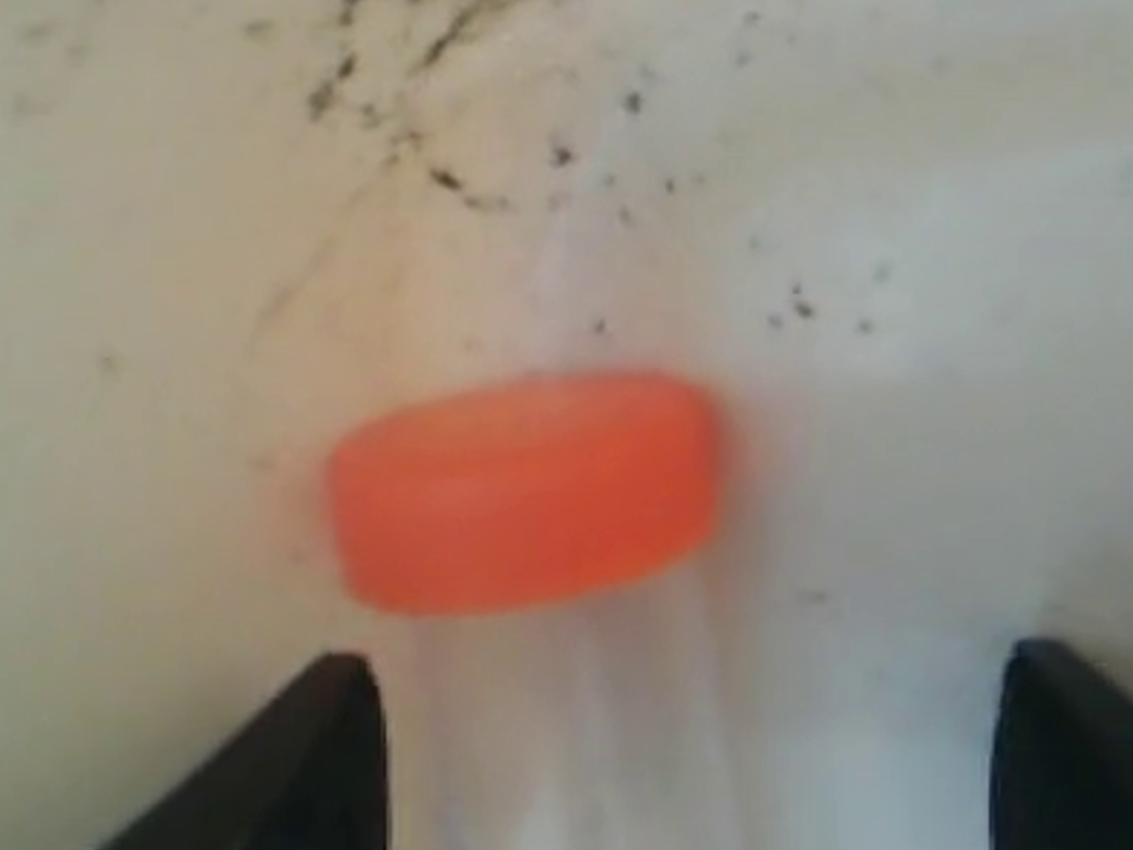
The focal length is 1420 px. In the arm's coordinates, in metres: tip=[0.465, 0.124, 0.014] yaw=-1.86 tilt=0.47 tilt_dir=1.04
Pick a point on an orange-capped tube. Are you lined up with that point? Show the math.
Orange-capped tube: pixel (523, 491)
Where the gripper would land: (721, 713)
Gap right in the image ≈ -0.008 m
Gap up in the image ≈ 0.025 m
Image right, in the arm's axes = (cos(yaw), sin(yaw)) = (cos(-1.86), sin(-1.86)) = (-0.285, -0.958)
Image up, in the arm's axes = (-sin(yaw), cos(yaw)) = (0.958, -0.285)
Move = gap right · image right + gap up · image up = -0.008 · (-0.285, -0.958) + 0.025 · (0.958, -0.285) = (0.026, 0.001) m
Goal = tip + move = (0.465, 0.124) + (0.026, 0.001) = (0.491, 0.125) m
Length of the move = √(0.026² + 0.001²) = 0.026 m
Lined up (within 0.02 m)? 0.026 ≥ 0.02, so no
